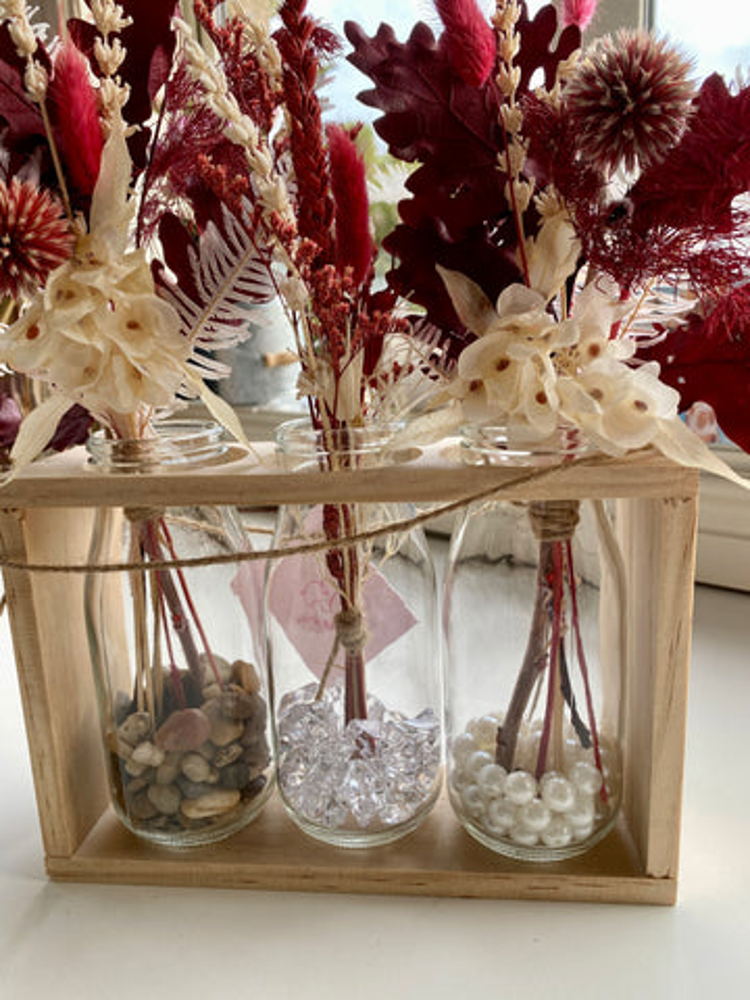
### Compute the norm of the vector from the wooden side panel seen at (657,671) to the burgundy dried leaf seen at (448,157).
~18.0 centimeters

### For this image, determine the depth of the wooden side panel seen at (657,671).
~47.9 centimeters

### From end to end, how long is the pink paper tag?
~6.4 centimeters

